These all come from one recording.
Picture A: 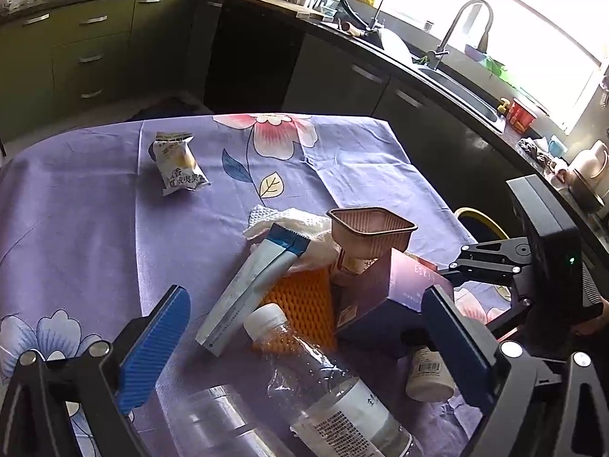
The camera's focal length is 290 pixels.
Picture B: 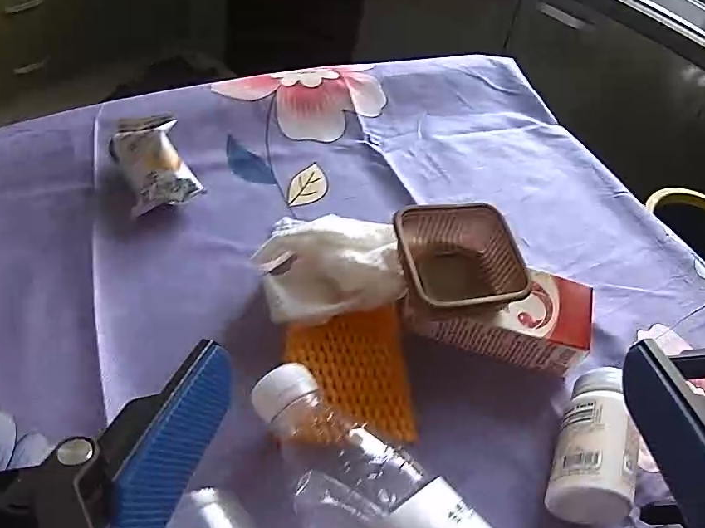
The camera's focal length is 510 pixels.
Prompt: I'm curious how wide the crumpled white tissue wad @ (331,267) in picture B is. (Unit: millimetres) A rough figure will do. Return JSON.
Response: {"value_mm": 57}

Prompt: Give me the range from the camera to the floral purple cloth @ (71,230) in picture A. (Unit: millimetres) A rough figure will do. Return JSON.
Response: {"value_mm": 220}

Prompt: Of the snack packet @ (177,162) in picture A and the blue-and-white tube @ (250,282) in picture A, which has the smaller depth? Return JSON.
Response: {"value": "blue-and-white tube"}

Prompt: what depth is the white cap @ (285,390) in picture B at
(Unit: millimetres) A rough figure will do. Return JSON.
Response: {"value_mm": 219}

